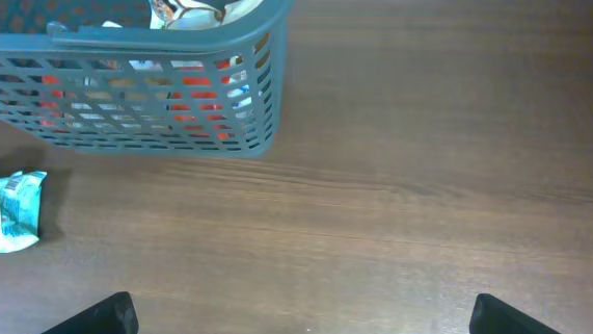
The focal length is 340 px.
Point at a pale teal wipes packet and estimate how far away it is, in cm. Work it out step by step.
Pixel: (10, 208)
Opposite edges: (5, 251), (15, 173)
Apparent size = sqrt((15 - 5)^2 + (251 - 173)^2) = 79 px
Real size: about 11.0 cm
Distance = focal length * real size / apparent size = 340 * 11.0 / 79 = 47.3 cm
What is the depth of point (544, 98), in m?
0.537
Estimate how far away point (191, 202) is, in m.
0.492
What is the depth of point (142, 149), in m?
0.491
